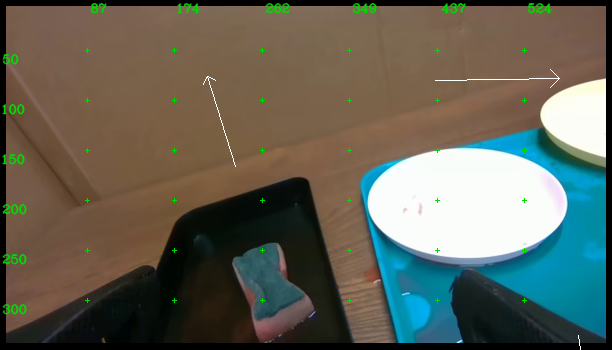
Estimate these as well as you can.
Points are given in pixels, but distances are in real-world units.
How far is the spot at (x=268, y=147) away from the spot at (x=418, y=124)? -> Approx. 11.7 inches
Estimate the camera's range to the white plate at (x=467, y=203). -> Approx. 13.1 inches
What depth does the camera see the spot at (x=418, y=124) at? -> Approx. 21.4 inches
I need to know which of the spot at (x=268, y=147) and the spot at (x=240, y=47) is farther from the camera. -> The spot at (x=268, y=147)
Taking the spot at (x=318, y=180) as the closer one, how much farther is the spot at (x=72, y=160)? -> Approx. 6.3 inches
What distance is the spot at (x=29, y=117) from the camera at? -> Approx. 23.2 inches
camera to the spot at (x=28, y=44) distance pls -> Approx. 20.9 inches
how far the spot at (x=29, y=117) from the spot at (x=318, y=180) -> Approx. 23.1 inches
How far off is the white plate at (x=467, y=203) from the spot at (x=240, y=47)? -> Approx. 17.7 inches
